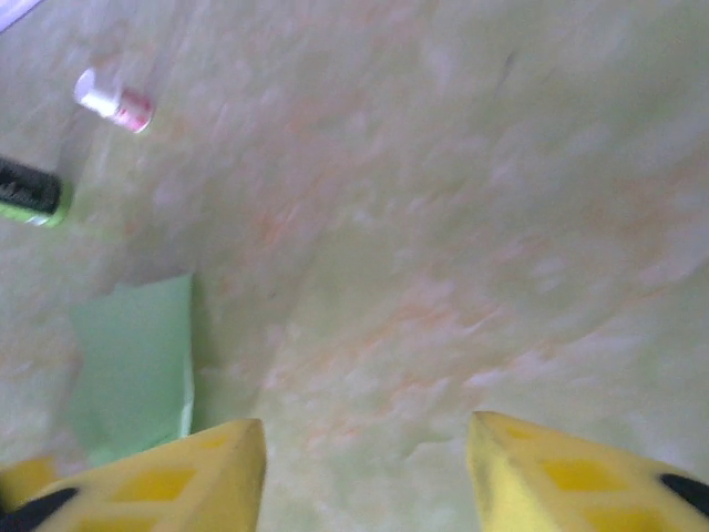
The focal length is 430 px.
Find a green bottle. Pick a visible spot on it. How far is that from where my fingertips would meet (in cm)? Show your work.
Where the fingertips would meet: at (365, 435), depth ≈ 9.3 cm
Green bottle: at (36, 198), depth ≈ 37.7 cm
Forward = object depth − fingertip depth = 37.7 − 9.3 = 28.4 cm
Right of the fingertips ≈ -28.6 cm
Down from the fingertips ≈ -9.6 cm
Distance = √(forward² + right² + down²) = √(28.4² + (-28.6)² + (-9.6)²) = 41.4 cm
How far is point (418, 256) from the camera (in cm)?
23.1
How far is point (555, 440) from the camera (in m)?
0.08
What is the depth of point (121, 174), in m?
0.37
